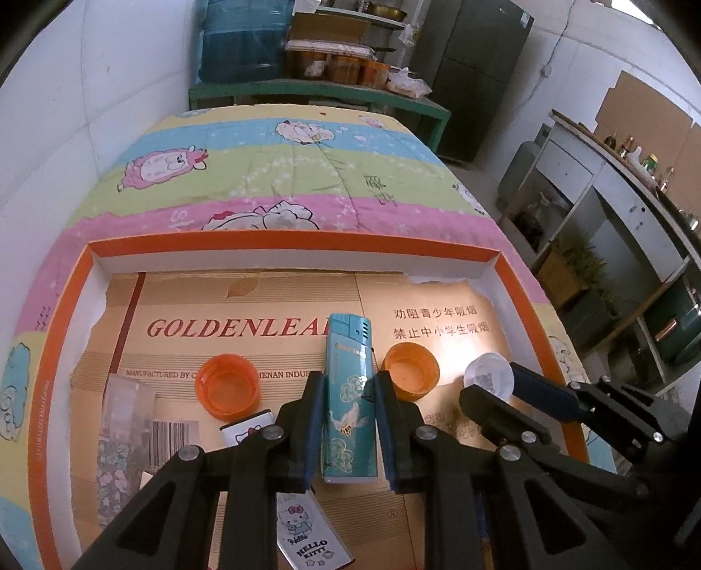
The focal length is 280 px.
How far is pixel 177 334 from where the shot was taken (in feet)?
0.43

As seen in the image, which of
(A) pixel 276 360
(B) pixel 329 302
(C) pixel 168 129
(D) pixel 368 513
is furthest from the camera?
(C) pixel 168 129

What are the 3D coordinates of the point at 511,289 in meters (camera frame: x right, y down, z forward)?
(0.119, 0.001, 0.180)

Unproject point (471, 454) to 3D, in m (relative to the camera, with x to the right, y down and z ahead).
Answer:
(0.037, 0.050, 0.066)

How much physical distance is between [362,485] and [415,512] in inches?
1.24

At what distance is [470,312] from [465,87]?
1977mm

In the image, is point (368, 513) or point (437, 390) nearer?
point (368, 513)

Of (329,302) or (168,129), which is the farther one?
(168,129)

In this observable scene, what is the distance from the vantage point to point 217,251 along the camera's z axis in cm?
15.4

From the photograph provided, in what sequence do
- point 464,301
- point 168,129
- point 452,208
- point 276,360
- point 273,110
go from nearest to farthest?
point 276,360 < point 464,301 < point 452,208 < point 168,129 < point 273,110

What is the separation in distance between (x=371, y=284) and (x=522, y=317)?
0.11m

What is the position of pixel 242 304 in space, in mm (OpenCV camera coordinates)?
(-63, 11, 152)

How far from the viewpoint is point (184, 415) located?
0.337 ft

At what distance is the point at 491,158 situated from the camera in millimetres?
1846

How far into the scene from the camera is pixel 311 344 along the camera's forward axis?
14.4 centimetres

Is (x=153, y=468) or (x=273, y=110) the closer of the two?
(x=153, y=468)

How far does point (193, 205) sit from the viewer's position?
0.21 m

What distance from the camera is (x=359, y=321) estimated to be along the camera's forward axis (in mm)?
142

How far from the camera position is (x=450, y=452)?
2.56 inches

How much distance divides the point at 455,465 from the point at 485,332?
0.434ft

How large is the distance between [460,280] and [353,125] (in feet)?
1.19

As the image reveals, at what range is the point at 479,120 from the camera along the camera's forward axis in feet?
5.40

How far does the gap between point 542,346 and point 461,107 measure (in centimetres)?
201.9
